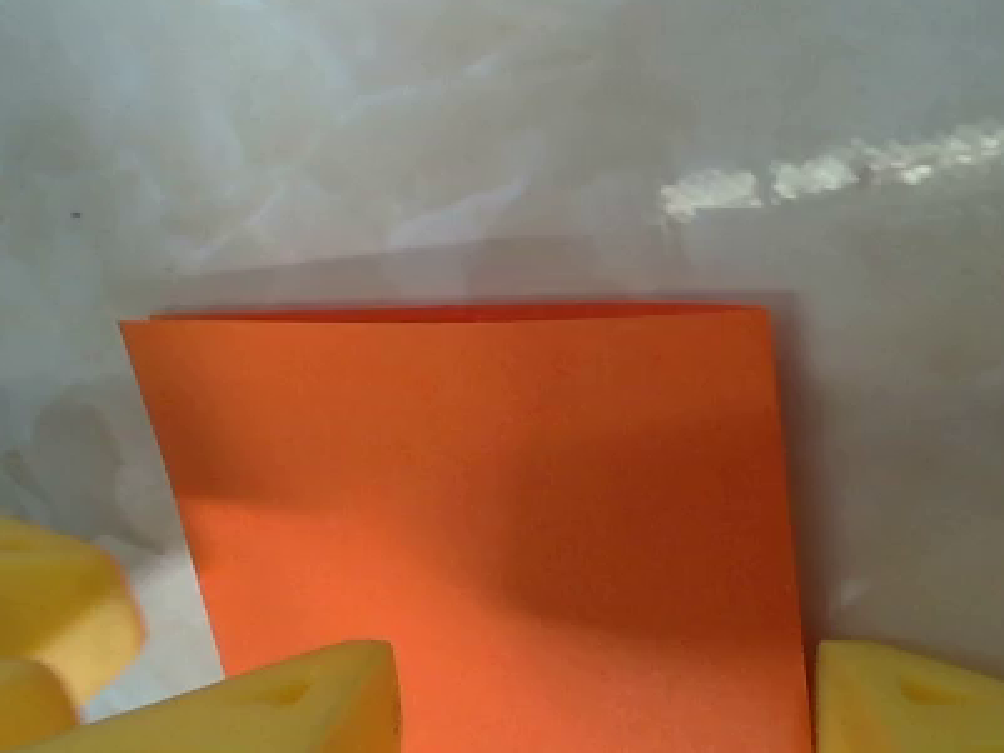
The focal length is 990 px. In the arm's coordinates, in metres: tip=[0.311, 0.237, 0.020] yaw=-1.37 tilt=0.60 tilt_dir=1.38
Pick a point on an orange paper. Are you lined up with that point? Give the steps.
Orange paper: pixel (532, 494)
Spot straight below the gripper: (655, 642)
Error right in the picture ≈ -0.015 m
Error up in the picture ≈ 0.013 m
Picture right, in the arm's axes = (cos(yaw), sin(yaw)) = (cos(-1.37), sin(-1.37)) = (0.199, -0.980)
Picture up, in the arm's axes = (-sin(yaw), cos(yaw)) = (0.980, 0.199)
Move = error right * picture right + error up * picture up = -0.015 * (0.199, -0.980) + 0.013 * (0.980, 0.199) = (0.010, 0.017) m
Goal = tip + move = (0.311, 0.237) + (0.010, 0.017) = (0.321, 0.254) m
Distance to move = sqrt(0.010^2 + 0.017^2) = 0.01972 m
Lined up (within 0.02 m)? 0.01972 < 0.02, so yes
